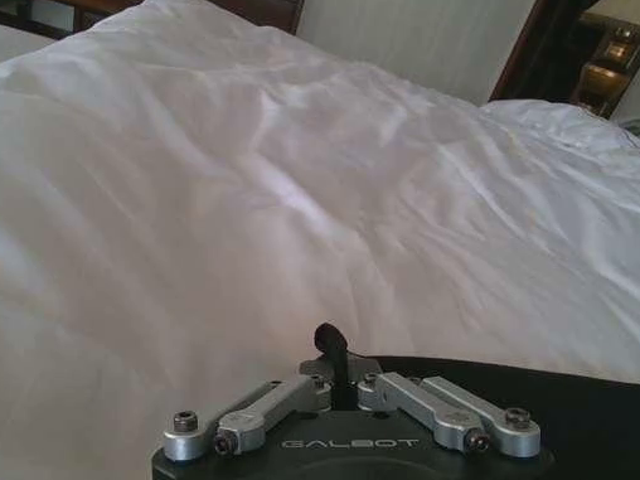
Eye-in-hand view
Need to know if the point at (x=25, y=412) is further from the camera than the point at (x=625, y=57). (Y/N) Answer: N.
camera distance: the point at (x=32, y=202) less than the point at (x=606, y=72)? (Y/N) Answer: Y.
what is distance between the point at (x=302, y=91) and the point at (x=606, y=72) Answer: 2.20m.
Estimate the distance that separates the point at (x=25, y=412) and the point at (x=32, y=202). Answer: 0.10m.
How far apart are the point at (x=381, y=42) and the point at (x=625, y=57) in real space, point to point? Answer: 1.54m.
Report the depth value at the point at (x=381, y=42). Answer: 3.40m.
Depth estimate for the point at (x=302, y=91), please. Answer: 0.70m.
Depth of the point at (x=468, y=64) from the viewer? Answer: 3.56m.
